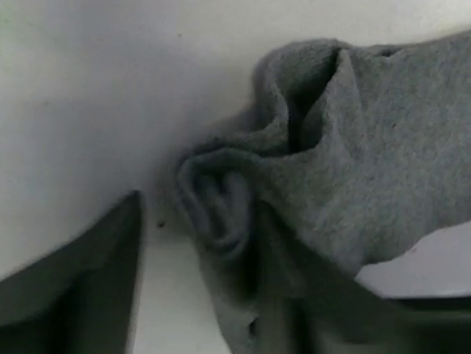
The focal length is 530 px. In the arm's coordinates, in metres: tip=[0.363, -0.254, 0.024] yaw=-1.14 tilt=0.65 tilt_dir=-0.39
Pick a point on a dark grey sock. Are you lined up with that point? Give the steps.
Dark grey sock: at (379, 146)
Where the gripper would land, going straight down: (197, 209)
Offset right in the picture ≈ 0.071 m
Offset up in the picture ≈ 0.001 m
Picture right, in the arm's axes = (cos(yaw), sin(yaw)) = (cos(-1.14), sin(-1.14)) = (0.418, -0.909)
Picture up, in the arm's axes = (-sin(yaw), cos(yaw)) = (0.909, 0.418)
Move = offset right × picture right + offset up × picture up = 0.071 × (0.418, -0.909) + 0.001 × (0.909, 0.418) = (0.031, -0.064) m
Target = tip + move = (0.363, -0.254) + (0.031, -0.064) = (0.394, -0.318) m
Length of the move = √(0.031² + (-0.064)²) = 0.071 m
Lined up (within 0.02 m)? 0.071 ≥ 0.02, so no
